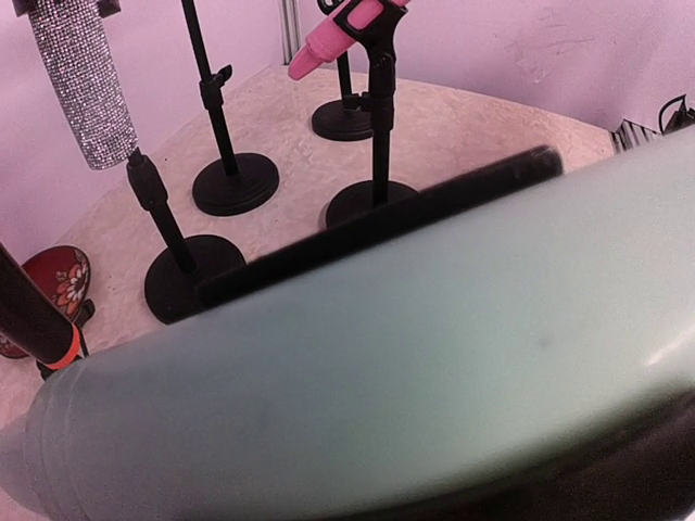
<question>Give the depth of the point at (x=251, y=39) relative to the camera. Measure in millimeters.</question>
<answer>Close to 669 millimeters.</answer>
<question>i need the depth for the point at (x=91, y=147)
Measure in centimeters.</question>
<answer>Somewhere near 18.3 centimeters.</answer>
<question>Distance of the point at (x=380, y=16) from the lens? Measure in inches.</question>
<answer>Around 10.0 inches.</answer>
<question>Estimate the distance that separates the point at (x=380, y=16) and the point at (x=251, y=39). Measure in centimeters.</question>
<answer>roughly 53.7 centimeters</answer>
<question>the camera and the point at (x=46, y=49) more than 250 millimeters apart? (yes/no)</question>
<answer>No</answer>
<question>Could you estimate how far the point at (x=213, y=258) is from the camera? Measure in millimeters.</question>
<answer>Close to 368 millimeters.</answer>
